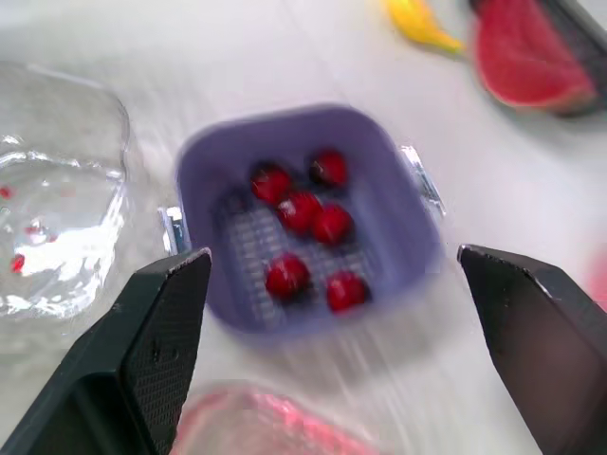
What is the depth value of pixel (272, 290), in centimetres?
25.3
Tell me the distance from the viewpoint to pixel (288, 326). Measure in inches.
9.8
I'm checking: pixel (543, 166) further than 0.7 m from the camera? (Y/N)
N
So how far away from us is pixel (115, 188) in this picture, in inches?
10.7
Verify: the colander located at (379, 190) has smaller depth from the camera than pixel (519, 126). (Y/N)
Y
